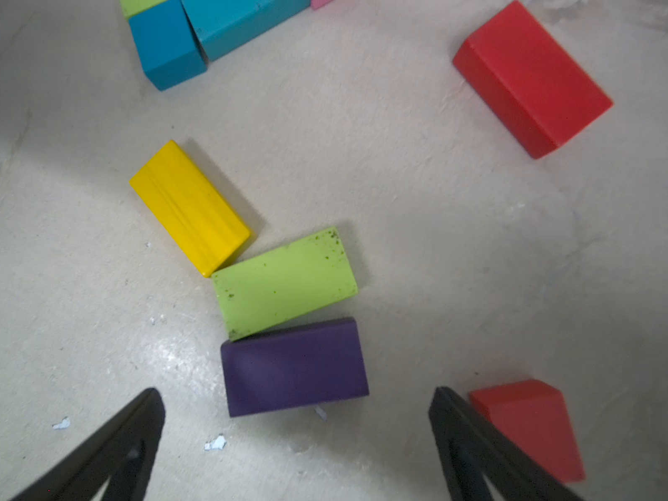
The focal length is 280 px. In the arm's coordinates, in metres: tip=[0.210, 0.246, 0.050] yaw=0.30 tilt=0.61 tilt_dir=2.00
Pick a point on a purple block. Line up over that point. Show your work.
Purple block: at (299, 366)
Where the gripper would land: (304, 383)
Gap right in the picture ≈ -0.002 m
Gap up in the picture ≈ 0.007 m
Picture right, in the arm's axes = (cos(yaw), sin(yaw)) = (cos(0.30), sin(0.30)) = (0.955, 0.296)
Picture up, in the arm's axes = (-sin(yaw), cos(yaw)) = (-0.296, 0.955)
Move = gap right × picture right + gap up × picture up = -0.002 × (0.955, 0.296) + 0.007 × (-0.296, 0.955) = (-0.004, 0.006) m
New position = tip + move = (0.210, 0.246) + (-0.004, 0.006) = (0.206, 0.252) m
Length of the move = √((-0.004)² + 0.006²) = 0.007 m
Lined up to begin with (within 0.02 m)? 0.007 < 0.02, so yes
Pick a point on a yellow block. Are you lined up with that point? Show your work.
Yellow block: at (191, 209)
Where the gripper would land: (304, 383)
Gap right in the picture ≈ -0.053 m
Gap up in the picture ≈ 0.071 m
Picture right, in the arm's axes = (cos(yaw), sin(yaw)) = (cos(0.30), sin(0.30)) = (0.955, 0.296)
Picture up, in the arm's axes = (-sin(yaw), cos(yaw)) = (-0.296, 0.955)
Move = gap right × picture right + gap up × picture up = -0.053 × (0.955, 0.296) + 0.071 × (-0.296, 0.955) = (-0.072, 0.052) m
New position = tip + move = (0.210, 0.246) + (-0.072, 0.052) = (0.138, 0.298) m
Length of the move = √((-0.072)² + 0.052²) = 0.089 m
Lined up (within 0.02 m)? 0.089 ≥ 0.02, so no
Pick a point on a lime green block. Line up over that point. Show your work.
Lime green block: at (299, 277)
Where the gripper would land: (304, 383)
Gap right in the picture ≈ -0.002 m
Gap up in the picture ≈ 0.042 m
Picture right, in the arm's axes = (cos(yaw), sin(yaw)) = (cos(0.30), sin(0.30)) = (0.955, 0.296)
Picture up, in the arm's axes = (-sin(yaw), cos(yaw)) = (-0.296, 0.955)
Move = gap right × picture right + gap up × picture up = -0.002 × (0.955, 0.296) + 0.042 × (-0.296, 0.955) = (-0.014, 0.040) m
New position = tip + move = (0.210, 0.246) + (-0.014, 0.040) = (0.196, 0.286) m
Length of the move = √((-0.014)² + 0.040²) = 0.042 m
Lined up to begin with (within 0.02 m)? 0.042 ≥ 0.02, so no
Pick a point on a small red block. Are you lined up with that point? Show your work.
Small red block: at (519, 70)
Where the gripper would land: (304, 383)
Gap right in the picture ≈ 0.095 m
Gap up in the picture ≈ 0.129 m
Picture right, in the arm's axes = (cos(yaw), sin(yaw)) = (cos(0.30), sin(0.30)) = (0.955, 0.296)
Picture up, in the arm's axes = (-sin(yaw), cos(yaw)) = (-0.296, 0.955)
Move = gap right × picture right + gap up × picture up = 0.095 × (0.955, 0.296) + 0.129 × (-0.296, 0.955) = (0.053, 0.151) m
New position = tip + move = (0.210, 0.246) + (0.053, 0.151) = (0.263, 0.397) m
Length of the move = √(0.053² + 0.151²) = 0.160 m
Lined up (within 0.02 m)? 0.160 ≥ 0.02, so no
